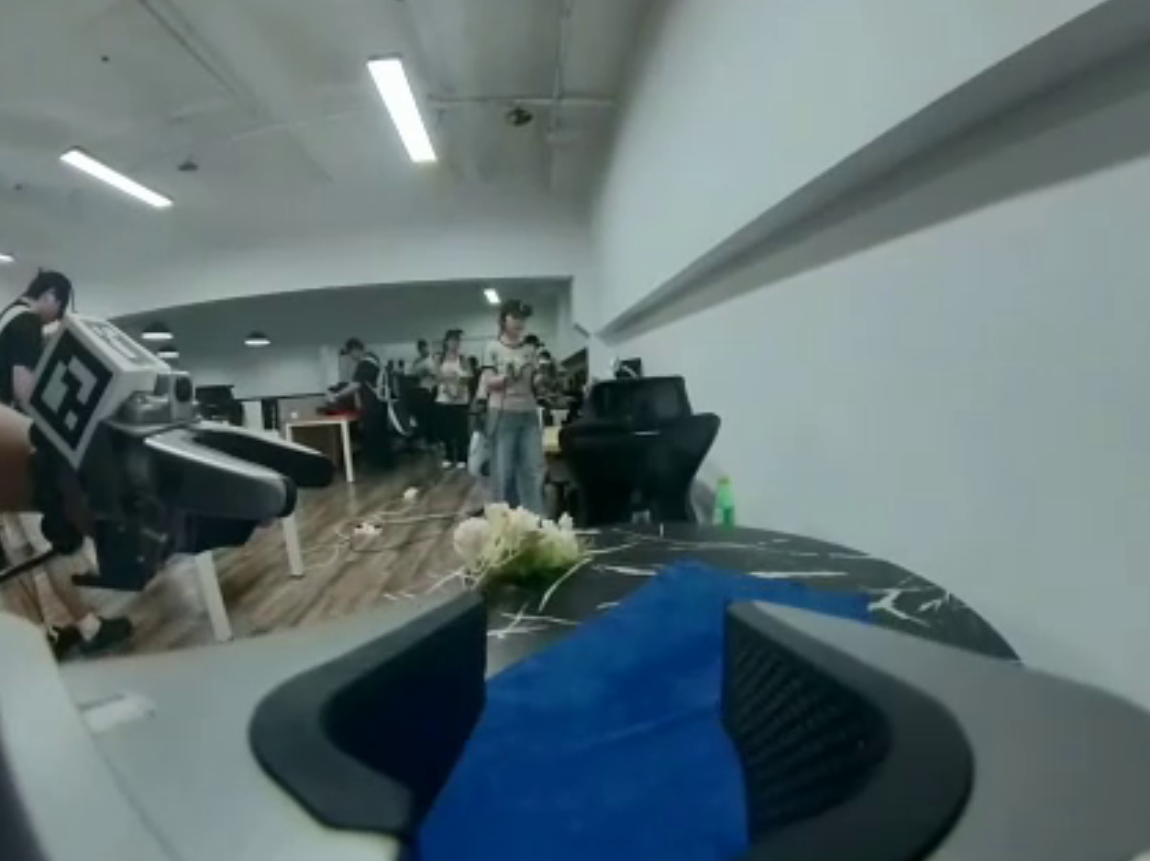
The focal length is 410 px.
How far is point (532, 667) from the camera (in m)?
0.397
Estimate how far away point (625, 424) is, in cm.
126.0
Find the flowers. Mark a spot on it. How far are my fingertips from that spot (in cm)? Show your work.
Where the fingertips would meet: at (583, 595), depth: about 10.7 cm
Flowers: at (513, 540), depth: about 57.5 cm
Forward = object depth - fingertip depth = 57.5 - 10.7 = 46.8 cm
Right of the fingertips: about -13.2 cm
Down from the fingertips: about 14.9 cm
Total distance = sqrt(forward^2 + right^2 + down^2) = sqrt(46.8^2 + (-13.2)^2 + 14.9^2) = 50.9 cm
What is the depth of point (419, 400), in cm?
468.5
